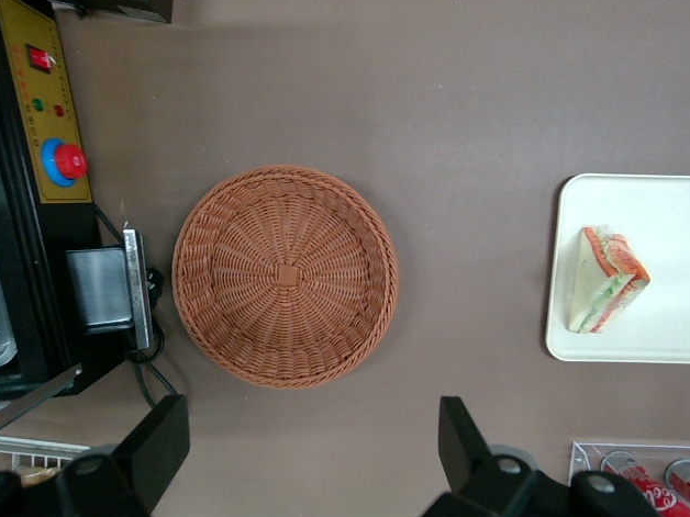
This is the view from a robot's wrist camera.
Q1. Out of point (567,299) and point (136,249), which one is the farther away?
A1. Point (567,299) lies farther out.

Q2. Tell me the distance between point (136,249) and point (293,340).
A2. The distance is about 23.7 centimetres.

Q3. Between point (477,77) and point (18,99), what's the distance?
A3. Straight line: 53.8 centimetres.

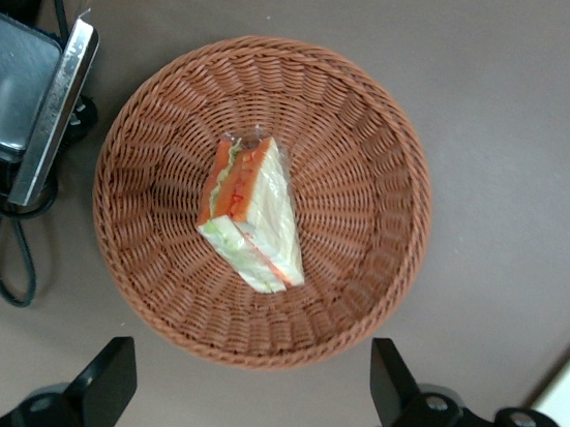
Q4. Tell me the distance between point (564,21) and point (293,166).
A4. The distance is about 28.0 centimetres.

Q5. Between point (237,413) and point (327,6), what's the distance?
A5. Straight line: 43.0 centimetres.

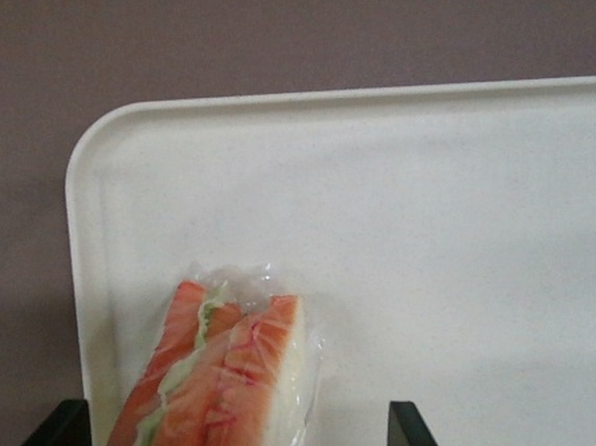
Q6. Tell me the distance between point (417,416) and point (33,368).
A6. The distance is about 16.2 centimetres.

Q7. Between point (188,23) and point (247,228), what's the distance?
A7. Straight line: 9.0 centimetres.

